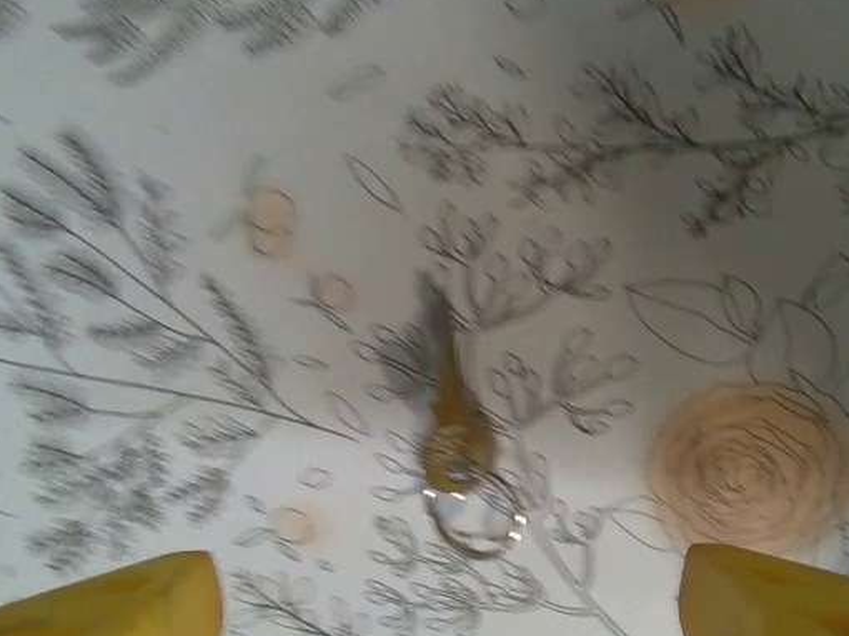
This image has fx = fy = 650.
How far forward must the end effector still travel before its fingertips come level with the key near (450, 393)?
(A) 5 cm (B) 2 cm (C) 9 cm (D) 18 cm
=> A
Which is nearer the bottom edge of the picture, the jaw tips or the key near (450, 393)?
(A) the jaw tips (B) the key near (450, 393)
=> A
